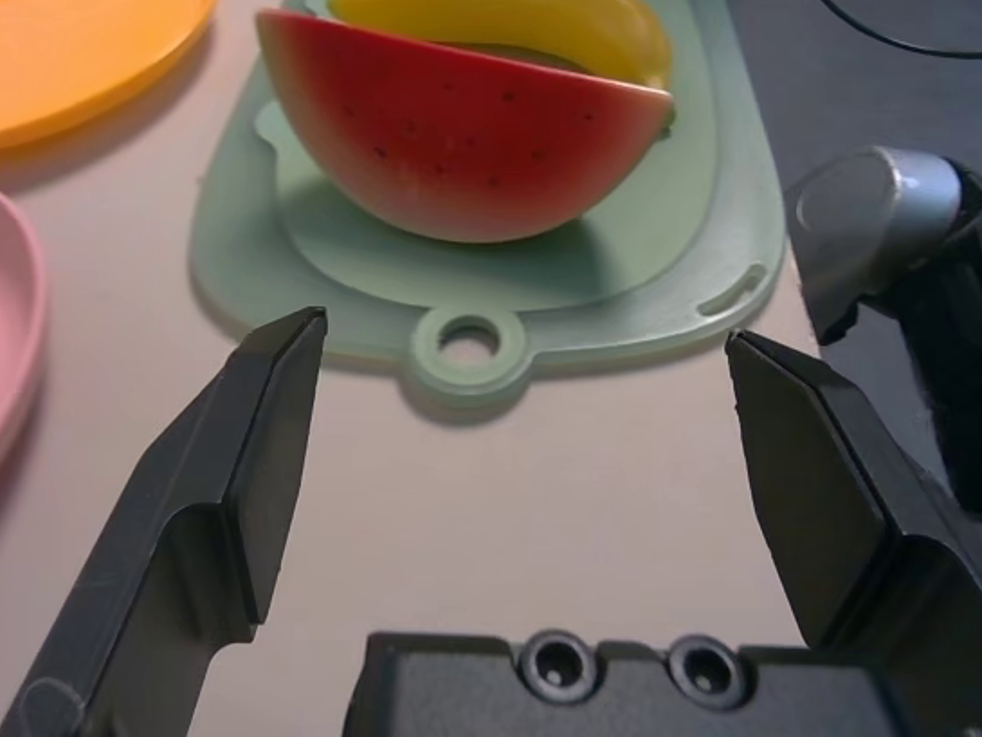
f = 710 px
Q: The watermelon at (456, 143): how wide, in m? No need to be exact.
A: About 0.06 metres.
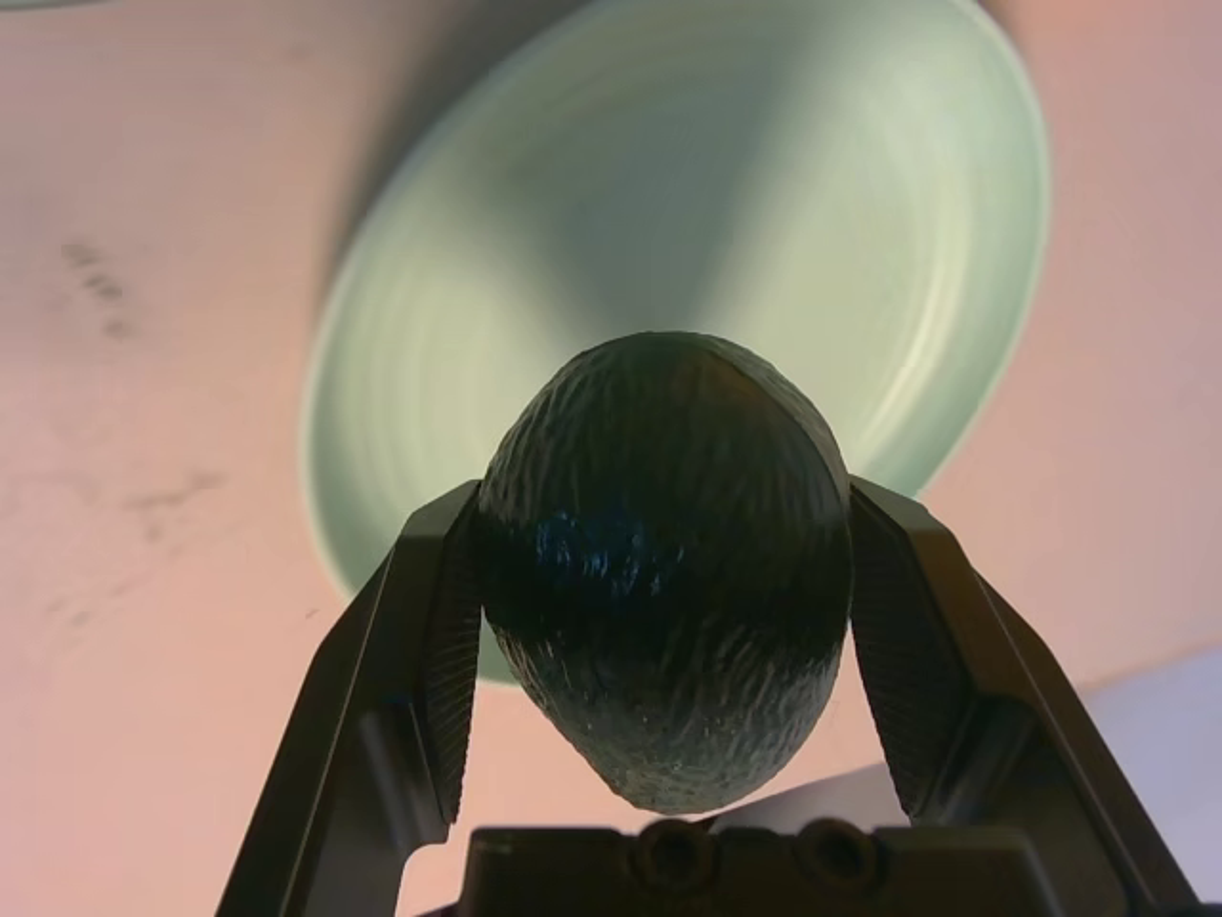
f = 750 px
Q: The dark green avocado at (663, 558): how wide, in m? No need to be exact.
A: About 0.06 metres.
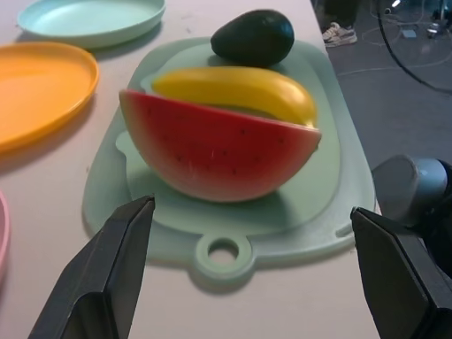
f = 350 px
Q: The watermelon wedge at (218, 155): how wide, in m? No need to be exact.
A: About 0.06 metres.
